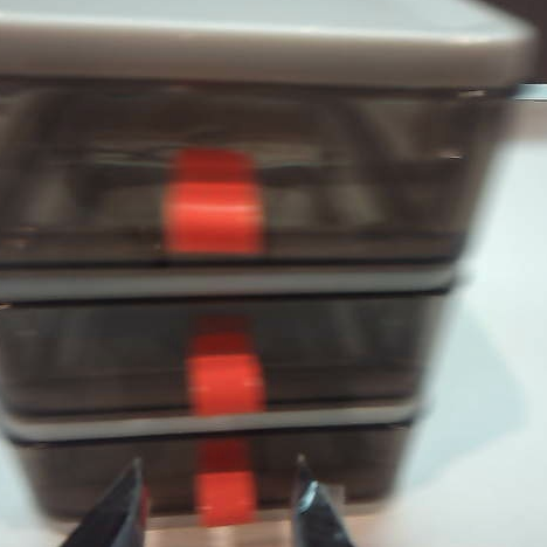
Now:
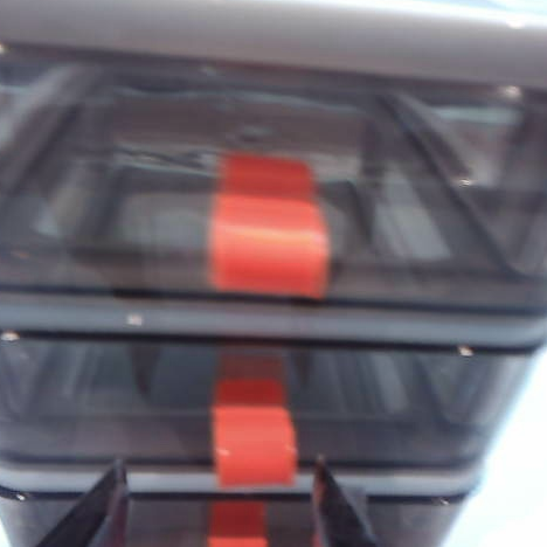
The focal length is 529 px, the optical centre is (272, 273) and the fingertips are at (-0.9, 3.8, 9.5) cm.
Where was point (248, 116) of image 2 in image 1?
[201, 117]
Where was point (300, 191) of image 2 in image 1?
[242, 174]
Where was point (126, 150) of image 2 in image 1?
[100, 150]
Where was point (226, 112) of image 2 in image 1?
[187, 114]
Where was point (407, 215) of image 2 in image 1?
[352, 190]
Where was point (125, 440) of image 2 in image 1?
[121, 392]
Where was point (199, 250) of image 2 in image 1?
[164, 227]
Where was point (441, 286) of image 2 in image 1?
[362, 244]
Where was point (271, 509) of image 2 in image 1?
[249, 442]
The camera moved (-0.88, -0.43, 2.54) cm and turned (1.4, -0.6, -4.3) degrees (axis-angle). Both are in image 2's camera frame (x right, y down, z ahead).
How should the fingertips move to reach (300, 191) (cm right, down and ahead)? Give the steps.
In image 1: (242, 174)
Lens distortion: small
Without the rotation = (242, 174) rotated by (-1.4, 0.6, 4.3) degrees = (255, 186)
Disparity in x = 255 − 300 = -45 px
Pixels from centre = 255 − 272 = -17 px
Depth = (focal length × move right − pixels from centre × move ahead) ÷ disparity = (529 × (-0.88) − (-17) × 2.54) ÷ (-45) = (-465.52 − (-43.18)) ÷ (-45) = -422.34 ÷ (-45) = 9.4 cm
Right of the camera = (x − centre x) × depth ÷ focal length = (300 − 272) × 9.4 ÷ 529 = 0.5 cm
Down from the camera = (y − centre y) × depth ÷ focal length = (191 − 273) × 9.4 ÷ 529 = -1.5 cm
From the fingertips = (right, down, depth) − fingertips = (0.5, -1.5, 9.4) − (-0.9, 3.8, 9.5) = (1.4, -5.3, -0.1) cm
Would the fingertips close on that exact spot? no
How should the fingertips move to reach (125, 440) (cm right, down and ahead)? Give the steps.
In image 1: (121, 392)
Lens distortion: small
Without the rotation = (121, 392) rotated by (-1.4, 0.6, 4.3) degrees = (117, 394)
Disparity in y = 394 − 440 = -46 px
Pixels from centre = 394 − 273 = 121 px
Depth = (focal length × move down − pixels from centre × move ahead) ÷ disparity = (529 × (-0.43) − 121 × 2.54) ÷ (-46) = (-227.47 − 307.34) ÷ (-46) = -534.81 ÷ (-46) = 11.6 cm
Right of the camera = (x − centre x) × depth ÷ focal length = (125 − 272) × 11.6 ÷ 529 = -3.2 cm
Down from the camera = (y − centre y) × depth ÷ focal length = (440 − 273) × 11.6 ÷ 529 = 3.7 cm
From the fingertips = (right, down, depth) − fingertips = (-3.2, 3.7, 11.6) − (-0.9, 3.8, 9.5) = (-2.3, -0.1, 2.1) cm
Would the fingertips close on that exact spot? no
